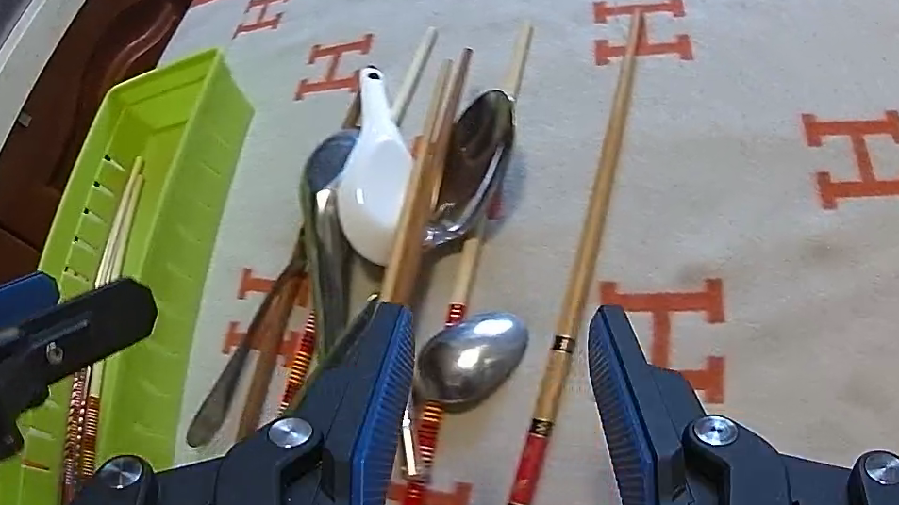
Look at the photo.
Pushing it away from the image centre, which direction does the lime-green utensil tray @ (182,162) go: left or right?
left
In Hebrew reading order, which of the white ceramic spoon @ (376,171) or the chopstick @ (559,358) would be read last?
the white ceramic spoon
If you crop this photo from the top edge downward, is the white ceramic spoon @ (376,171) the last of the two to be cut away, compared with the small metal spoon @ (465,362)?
no
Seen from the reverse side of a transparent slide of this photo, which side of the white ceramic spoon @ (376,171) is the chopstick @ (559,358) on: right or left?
left
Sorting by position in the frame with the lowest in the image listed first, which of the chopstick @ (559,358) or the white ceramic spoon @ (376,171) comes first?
the chopstick
